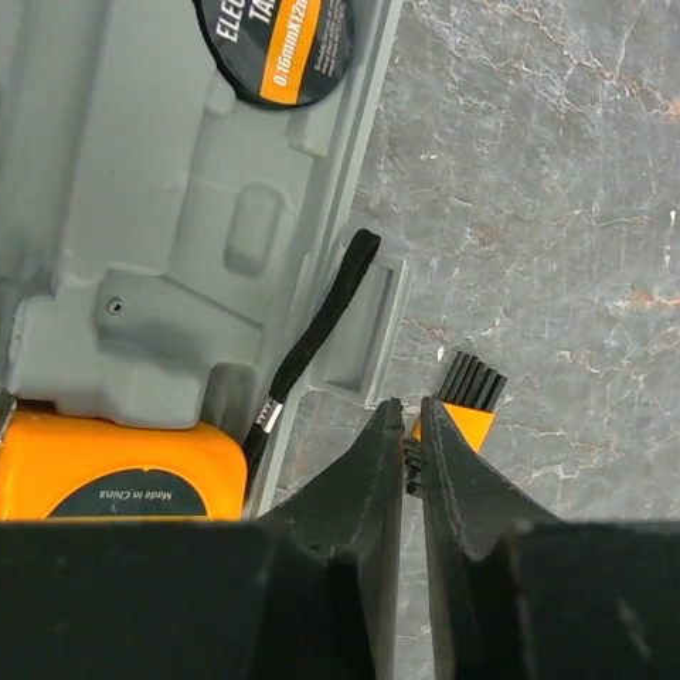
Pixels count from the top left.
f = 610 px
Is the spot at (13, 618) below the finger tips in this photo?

Yep.

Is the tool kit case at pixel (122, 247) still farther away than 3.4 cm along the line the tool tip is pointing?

nope

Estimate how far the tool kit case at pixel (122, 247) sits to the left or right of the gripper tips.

2.6 in left, roughly.

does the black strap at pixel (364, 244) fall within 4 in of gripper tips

yep

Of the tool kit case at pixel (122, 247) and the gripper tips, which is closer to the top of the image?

The tool kit case at pixel (122, 247) is closer to the top edge than the gripper tips.

